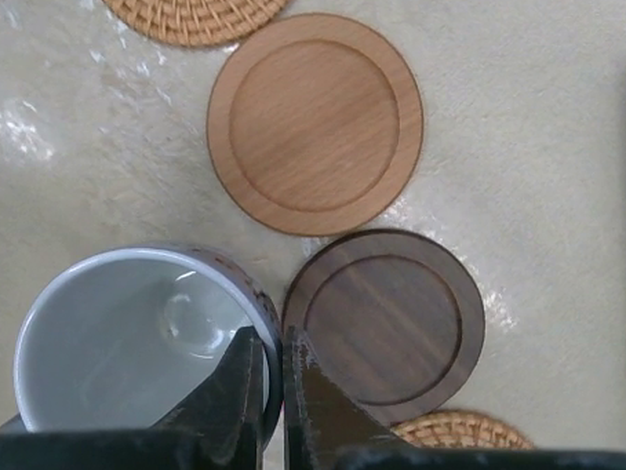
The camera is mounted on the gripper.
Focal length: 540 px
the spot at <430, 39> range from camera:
9.1 inches.
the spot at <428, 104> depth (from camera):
9.2 inches.
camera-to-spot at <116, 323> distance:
6.5 inches.
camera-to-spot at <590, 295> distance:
9.7 inches.
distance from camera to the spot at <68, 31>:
8.9 inches.
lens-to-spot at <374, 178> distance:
9.1 inches.
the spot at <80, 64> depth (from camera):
9.0 inches.
